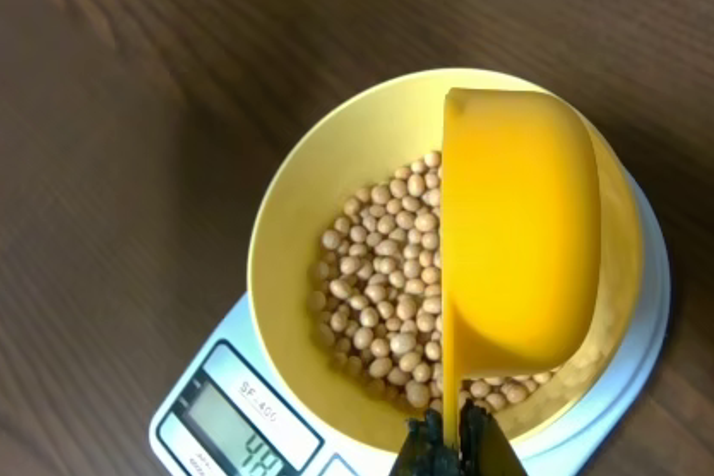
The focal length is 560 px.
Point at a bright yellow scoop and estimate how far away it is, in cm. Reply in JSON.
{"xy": [521, 182], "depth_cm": 10.2}
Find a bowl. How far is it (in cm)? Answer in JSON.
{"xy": [380, 130], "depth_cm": 19.6}
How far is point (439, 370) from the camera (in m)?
0.186
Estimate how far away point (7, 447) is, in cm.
28.3
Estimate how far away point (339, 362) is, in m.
0.186
